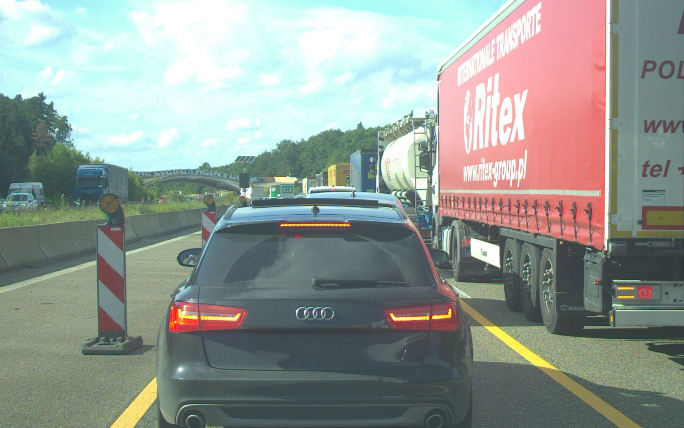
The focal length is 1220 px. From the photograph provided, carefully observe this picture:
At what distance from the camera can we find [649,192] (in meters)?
10.2

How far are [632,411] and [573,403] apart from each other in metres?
0.48

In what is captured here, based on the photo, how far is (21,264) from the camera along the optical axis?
24.2 meters

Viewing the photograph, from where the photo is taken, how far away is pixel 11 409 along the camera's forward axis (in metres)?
8.67

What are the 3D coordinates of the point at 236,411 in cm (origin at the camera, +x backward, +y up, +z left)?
(-637, -105, 54)

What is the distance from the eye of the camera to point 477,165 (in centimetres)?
1989

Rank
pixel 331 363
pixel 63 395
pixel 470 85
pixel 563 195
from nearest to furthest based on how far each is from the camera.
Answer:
pixel 331 363 → pixel 63 395 → pixel 563 195 → pixel 470 85

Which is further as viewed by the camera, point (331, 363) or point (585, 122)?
point (585, 122)

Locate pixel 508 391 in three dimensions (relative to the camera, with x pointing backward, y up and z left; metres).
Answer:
(-9.60, -1.42, -1.33)

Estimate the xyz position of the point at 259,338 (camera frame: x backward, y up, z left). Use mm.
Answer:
(-6483, -679, 427)

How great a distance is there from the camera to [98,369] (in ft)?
35.2

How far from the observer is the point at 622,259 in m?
10.3

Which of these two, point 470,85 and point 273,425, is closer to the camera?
point 273,425

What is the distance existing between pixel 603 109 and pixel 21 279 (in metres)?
13.1

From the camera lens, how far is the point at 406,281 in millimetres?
6730

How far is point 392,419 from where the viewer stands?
6.36 meters

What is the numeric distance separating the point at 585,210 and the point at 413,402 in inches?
214

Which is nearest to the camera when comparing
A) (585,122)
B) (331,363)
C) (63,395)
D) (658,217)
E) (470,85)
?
(331,363)

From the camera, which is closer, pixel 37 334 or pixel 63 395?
pixel 63 395

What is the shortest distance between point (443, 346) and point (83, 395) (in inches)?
146

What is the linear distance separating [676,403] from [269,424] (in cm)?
464

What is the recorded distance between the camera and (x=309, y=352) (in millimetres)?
6429

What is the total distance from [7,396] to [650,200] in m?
5.42
